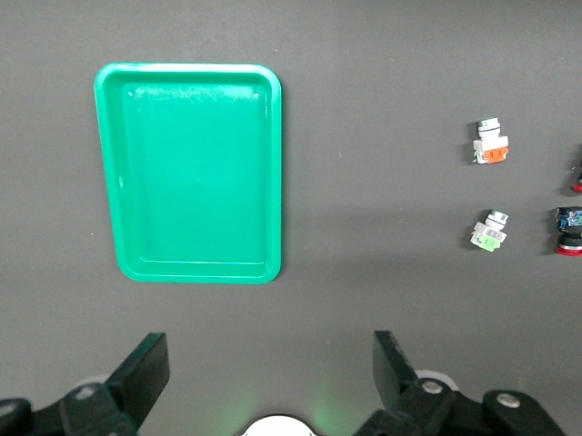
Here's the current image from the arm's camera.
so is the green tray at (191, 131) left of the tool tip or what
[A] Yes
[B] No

[A] Yes

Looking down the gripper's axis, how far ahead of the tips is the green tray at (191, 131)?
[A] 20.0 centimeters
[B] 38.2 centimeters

[B] 38.2 centimeters

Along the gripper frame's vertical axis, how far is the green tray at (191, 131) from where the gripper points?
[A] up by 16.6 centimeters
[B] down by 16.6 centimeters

[A] up by 16.6 centimeters

